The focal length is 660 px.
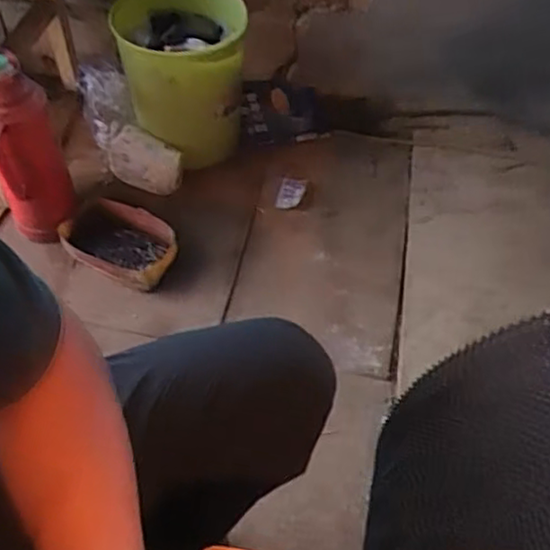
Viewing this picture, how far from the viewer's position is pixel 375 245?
1.172 m

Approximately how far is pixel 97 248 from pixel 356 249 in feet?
1.446

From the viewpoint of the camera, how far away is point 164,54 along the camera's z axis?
3.352ft

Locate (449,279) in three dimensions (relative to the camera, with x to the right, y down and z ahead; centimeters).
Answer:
(29.8, 0.7, 113.1)

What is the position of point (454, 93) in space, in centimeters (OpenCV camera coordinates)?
(35.1, -35.6, 129.7)

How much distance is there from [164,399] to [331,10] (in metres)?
0.821

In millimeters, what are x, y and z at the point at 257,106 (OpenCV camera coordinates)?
(-33, -319, 1258)

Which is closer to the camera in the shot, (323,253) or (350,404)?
(350,404)

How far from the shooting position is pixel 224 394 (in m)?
0.615

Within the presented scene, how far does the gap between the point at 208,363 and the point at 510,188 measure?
859 millimetres

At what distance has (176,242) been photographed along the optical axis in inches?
44.30

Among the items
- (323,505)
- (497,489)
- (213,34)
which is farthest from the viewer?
(213,34)

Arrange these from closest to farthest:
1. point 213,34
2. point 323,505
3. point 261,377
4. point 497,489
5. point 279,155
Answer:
point 497,489 < point 261,377 < point 323,505 < point 213,34 < point 279,155

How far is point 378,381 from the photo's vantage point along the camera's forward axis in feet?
3.380

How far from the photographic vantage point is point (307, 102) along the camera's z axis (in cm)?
133.4

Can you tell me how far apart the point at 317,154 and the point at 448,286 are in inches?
14.26

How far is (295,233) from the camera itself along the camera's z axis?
117.9cm

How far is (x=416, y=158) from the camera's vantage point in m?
1.267

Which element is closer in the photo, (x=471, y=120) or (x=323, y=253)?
(x=323, y=253)

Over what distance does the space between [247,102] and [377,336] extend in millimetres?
507

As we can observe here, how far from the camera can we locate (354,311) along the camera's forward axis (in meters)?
1.094

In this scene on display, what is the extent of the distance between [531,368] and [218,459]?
0.308m

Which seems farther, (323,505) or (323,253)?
(323,253)
